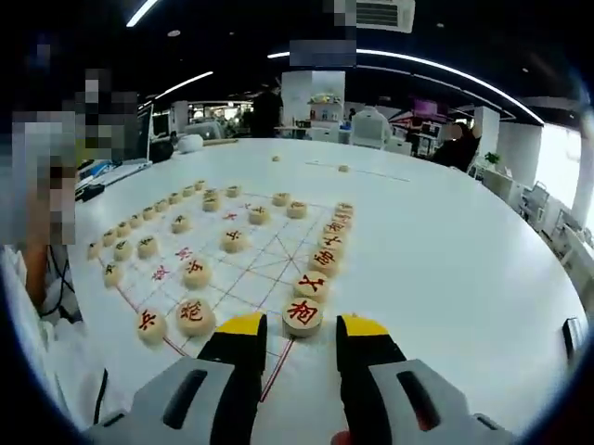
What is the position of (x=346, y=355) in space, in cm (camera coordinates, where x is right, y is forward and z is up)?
(2.1, 7.3, -6.0)

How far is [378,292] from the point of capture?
0.151 metres

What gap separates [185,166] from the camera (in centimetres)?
55.2

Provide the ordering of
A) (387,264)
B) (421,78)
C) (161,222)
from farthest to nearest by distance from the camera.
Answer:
(421,78) > (161,222) > (387,264)

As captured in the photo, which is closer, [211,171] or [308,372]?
[308,372]

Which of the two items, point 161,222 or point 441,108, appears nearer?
point 161,222

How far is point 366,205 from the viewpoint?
0.303 m

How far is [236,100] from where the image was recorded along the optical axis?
431.9cm

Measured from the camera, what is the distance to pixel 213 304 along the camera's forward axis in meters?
0.134

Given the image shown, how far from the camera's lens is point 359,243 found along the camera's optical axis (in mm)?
212

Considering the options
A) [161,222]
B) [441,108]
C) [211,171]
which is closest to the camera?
[161,222]

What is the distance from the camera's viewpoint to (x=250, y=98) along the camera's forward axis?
431.9 centimetres

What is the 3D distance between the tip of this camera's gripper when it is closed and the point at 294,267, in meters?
0.054

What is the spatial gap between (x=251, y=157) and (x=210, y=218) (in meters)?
0.440

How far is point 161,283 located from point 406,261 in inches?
9.68

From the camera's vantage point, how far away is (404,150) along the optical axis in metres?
2.564

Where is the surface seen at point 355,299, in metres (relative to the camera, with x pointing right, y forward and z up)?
(0.043, 0.145, -0.060)

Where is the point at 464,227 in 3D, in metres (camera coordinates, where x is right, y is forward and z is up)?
(0.281, 0.250, -0.005)

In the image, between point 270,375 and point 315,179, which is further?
point 315,179

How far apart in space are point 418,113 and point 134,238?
3562mm

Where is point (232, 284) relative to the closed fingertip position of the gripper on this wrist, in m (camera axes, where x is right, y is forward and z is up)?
(-0.069, 0.028, 0.005)

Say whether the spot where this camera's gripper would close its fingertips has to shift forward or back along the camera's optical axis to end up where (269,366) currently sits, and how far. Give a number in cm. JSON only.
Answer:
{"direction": "back", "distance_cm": 3.1}

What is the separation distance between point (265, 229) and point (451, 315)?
0.218 m

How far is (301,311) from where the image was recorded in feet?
0.378

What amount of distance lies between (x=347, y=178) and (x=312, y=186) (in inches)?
4.32

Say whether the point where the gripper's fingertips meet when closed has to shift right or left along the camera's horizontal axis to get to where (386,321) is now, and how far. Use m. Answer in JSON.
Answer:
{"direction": "right", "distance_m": 0.053}

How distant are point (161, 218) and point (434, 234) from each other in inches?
15.86
